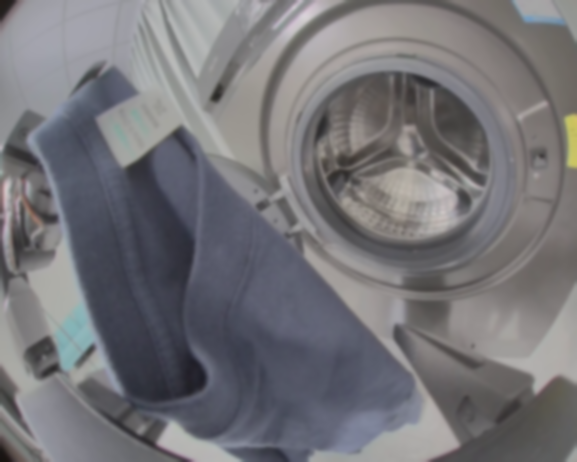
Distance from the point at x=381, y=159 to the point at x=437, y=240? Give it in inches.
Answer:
12
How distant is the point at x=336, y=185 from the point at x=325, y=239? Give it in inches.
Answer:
9
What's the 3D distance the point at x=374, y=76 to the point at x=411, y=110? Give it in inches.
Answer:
12
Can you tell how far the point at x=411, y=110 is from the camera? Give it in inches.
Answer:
13
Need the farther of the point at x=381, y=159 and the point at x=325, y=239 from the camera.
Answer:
point at x=381, y=159
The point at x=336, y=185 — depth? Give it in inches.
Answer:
21
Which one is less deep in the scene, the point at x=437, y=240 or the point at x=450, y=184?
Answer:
point at x=437, y=240
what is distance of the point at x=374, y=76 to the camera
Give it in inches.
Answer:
6
